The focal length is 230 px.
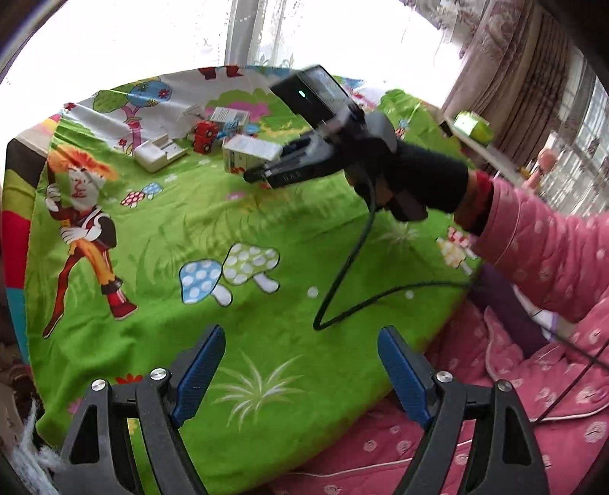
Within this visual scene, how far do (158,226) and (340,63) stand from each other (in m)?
0.708

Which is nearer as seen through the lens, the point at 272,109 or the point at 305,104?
the point at 305,104

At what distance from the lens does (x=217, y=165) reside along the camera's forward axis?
323mm

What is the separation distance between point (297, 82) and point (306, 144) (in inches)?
4.12

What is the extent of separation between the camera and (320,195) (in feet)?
1.023

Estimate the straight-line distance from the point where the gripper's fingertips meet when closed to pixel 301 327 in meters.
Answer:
0.068

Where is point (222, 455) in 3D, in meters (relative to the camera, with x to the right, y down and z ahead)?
(-0.056, 0.138, 0.120)

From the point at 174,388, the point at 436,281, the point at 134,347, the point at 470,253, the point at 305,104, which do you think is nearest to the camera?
the point at 174,388

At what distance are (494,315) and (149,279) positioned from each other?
0.505 m

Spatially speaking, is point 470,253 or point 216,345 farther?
point 470,253

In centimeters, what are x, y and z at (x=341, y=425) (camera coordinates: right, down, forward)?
(3.3, 12.9, 15.2)

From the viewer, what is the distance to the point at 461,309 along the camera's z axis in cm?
31.7

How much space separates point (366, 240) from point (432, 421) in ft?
0.781

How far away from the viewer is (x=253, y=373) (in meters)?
0.166

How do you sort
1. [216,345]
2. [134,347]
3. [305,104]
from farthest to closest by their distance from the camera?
[305,104] > [134,347] > [216,345]

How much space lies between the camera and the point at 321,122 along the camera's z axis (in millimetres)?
178

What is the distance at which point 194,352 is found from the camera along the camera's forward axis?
8.6 cm

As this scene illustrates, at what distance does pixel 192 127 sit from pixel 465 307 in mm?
562

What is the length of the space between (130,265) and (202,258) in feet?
0.271

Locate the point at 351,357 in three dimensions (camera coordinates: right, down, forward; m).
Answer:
(0.043, 0.081, 0.185)

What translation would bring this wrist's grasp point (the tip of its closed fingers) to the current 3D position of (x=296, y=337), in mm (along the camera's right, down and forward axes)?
(-3, 27, 59)

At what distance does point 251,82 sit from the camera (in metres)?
0.423

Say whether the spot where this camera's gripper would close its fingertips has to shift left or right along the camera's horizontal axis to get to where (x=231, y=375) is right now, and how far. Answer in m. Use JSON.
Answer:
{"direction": "left", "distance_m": 0.053}

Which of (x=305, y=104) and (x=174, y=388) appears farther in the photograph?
(x=305, y=104)

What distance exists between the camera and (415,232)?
307mm

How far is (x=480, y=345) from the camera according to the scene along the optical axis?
267 millimetres

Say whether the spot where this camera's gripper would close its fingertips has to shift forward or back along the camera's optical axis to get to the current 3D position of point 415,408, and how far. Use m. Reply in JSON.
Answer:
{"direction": "back", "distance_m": 0.065}
